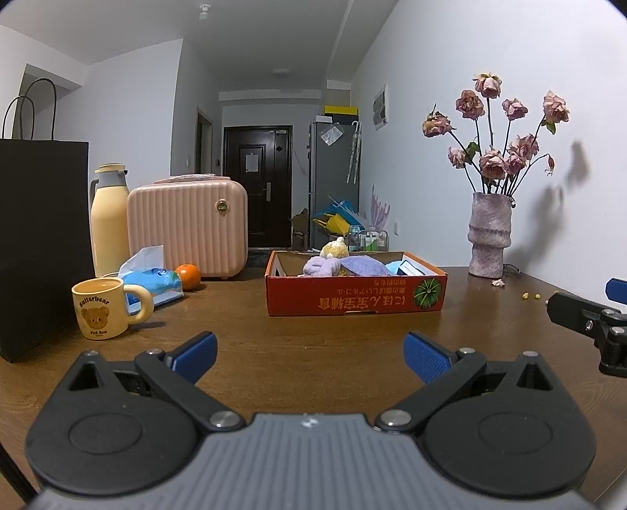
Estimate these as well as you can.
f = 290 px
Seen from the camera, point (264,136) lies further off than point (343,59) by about 184 centimeters.
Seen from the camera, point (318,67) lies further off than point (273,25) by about 109 centimeters.
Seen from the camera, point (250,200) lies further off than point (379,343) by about 451 centimeters.
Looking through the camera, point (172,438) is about 5 centimeters away.
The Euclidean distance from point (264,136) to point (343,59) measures 220 centimeters.
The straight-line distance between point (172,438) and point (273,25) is 329 centimeters.
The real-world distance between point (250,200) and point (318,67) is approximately 250 centimeters.
